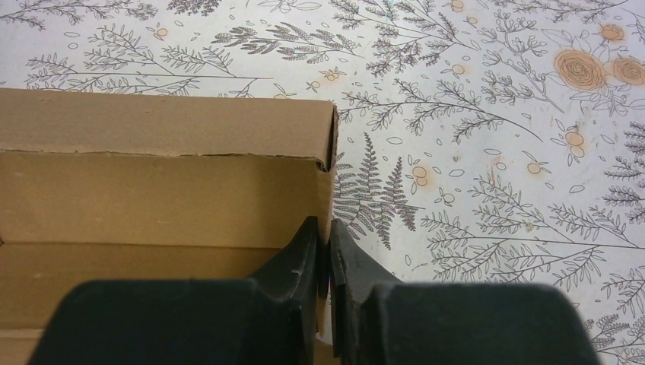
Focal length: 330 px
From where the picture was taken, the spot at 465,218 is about 20cm away.
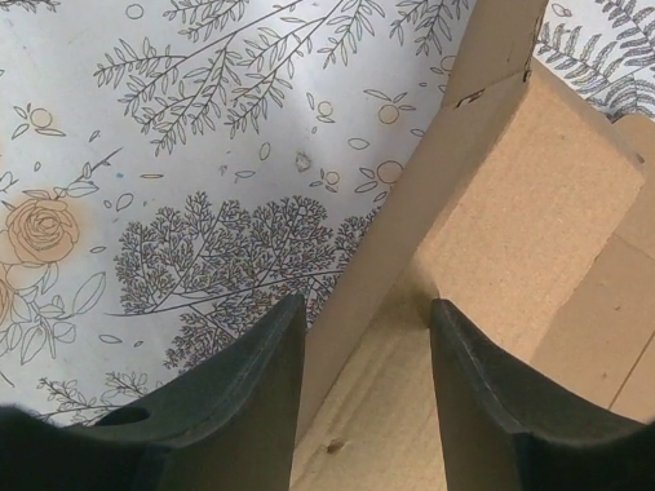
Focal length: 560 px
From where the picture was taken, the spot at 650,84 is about 23cm away.
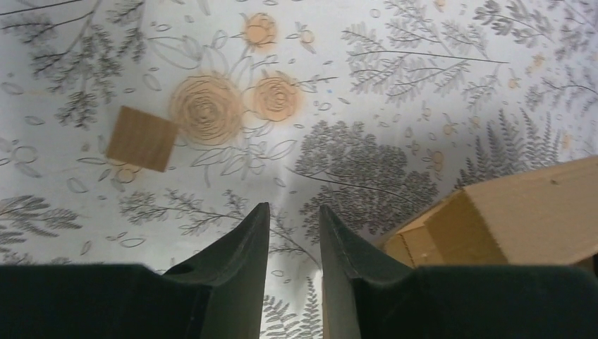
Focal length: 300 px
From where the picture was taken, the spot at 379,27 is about 21cm away.
